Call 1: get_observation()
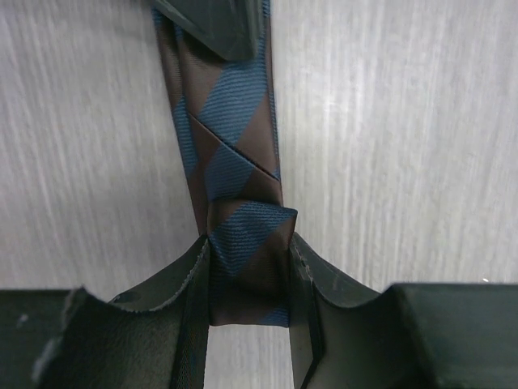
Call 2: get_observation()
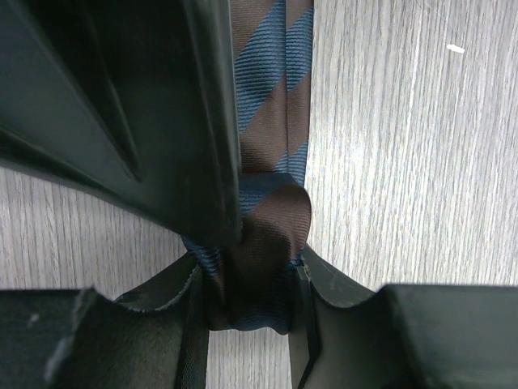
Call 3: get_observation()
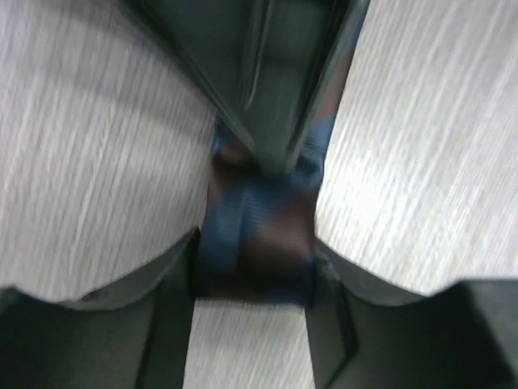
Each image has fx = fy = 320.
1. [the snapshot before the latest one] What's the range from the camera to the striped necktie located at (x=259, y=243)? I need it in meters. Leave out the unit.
0.108
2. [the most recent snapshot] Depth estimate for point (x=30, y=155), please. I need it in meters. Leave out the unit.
0.143
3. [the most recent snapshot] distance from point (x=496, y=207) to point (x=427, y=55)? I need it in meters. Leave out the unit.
0.084
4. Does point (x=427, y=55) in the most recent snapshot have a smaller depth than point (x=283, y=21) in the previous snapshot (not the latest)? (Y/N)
N
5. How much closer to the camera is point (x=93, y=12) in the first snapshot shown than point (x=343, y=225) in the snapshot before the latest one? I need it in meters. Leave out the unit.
0.031
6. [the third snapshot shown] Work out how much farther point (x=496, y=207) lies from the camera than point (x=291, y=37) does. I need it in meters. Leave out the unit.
0.072
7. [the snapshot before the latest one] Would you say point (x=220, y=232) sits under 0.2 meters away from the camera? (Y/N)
Y
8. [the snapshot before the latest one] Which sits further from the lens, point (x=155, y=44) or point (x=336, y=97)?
point (x=336, y=97)
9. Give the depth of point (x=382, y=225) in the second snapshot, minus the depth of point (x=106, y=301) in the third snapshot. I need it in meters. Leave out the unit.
0.092
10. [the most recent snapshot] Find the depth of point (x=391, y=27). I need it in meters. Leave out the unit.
0.144
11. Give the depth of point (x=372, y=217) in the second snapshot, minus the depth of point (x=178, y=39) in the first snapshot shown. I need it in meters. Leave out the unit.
0.034
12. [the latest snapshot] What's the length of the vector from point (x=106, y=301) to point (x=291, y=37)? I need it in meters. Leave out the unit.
0.081
